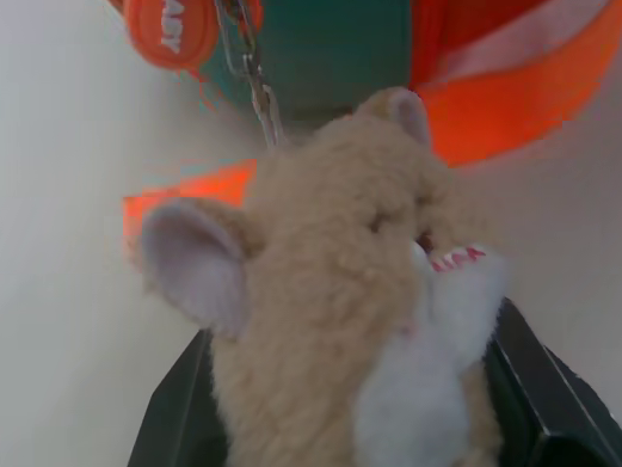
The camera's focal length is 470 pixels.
What's the spatial distance between the surface at column 435, row 254 and the plush toy seen at column 367, row 361? Round it. Spell it out. Answer: Two centimetres
please estimate depth for the plush toy seen at column 367, row 361
Round it. Spell it out. Answer: Six centimetres
Distance between the surface at column 380, row 271 and the surface at column 176, row 249 please
Round it. Spell it out. Answer: Three centimetres
Tell me how far into the scene the surface at column 151, row 245 sits, measured from the camera. Round it. Spell it out. Answer: Six centimetres
Guess how far the surface at column 345, row 194 is from the lens. Round it. Spell it out. Answer: Seven centimetres
